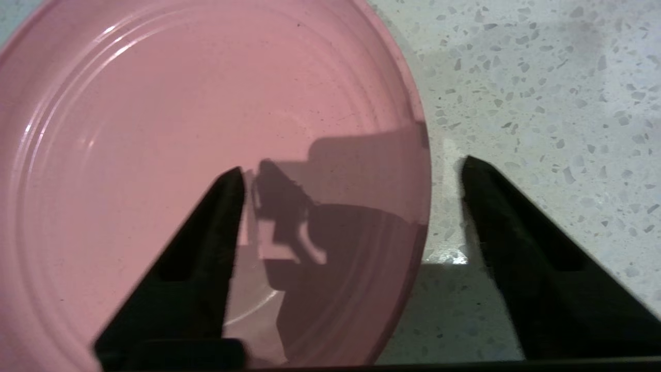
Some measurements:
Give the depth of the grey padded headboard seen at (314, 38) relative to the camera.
I don't see a grey padded headboard.

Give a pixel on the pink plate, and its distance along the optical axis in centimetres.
(170, 129), 15.6 cm

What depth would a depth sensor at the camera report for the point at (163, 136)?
about 15.7 cm

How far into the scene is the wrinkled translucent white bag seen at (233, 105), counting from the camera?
I'd need a view that shows the wrinkled translucent white bag, and this one doesn't.

